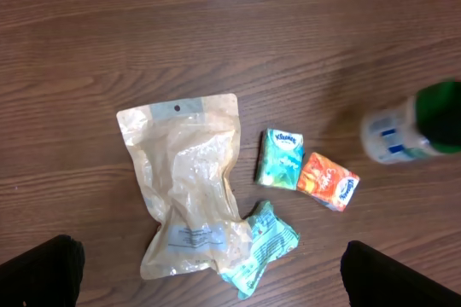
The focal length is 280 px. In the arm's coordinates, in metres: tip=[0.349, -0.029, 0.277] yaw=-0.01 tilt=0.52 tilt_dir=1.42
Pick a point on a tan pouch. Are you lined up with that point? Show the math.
Tan pouch: at (188, 192)
Spot straight below the gripper: (193, 194)
Offset right in the image ≈ -0.006 m
Offset up in the image ≈ 0.003 m
Image right, in the arm's axes = (cos(yaw), sin(yaw)) = (cos(-0.01), sin(-0.01)) = (1.000, -0.010)
Image up, in the arm's axes = (-sin(yaw), cos(yaw)) = (0.010, 1.000)
Move = offset right × image right + offset up × image up = -0.006 × (1.000, -0.010) + 0.003 × (0.010, 1.000) = (-0.006, 0.003) m
Goal = tip + move = (0.349, -0.029) + (-0.006, 0.003) = (0.343, -0.026) m
Distance to move = √((-0.006)² + 0.003²) = 0.007 m
Lined up (within 0.02 m)? 0.007 < 0.02, so yes
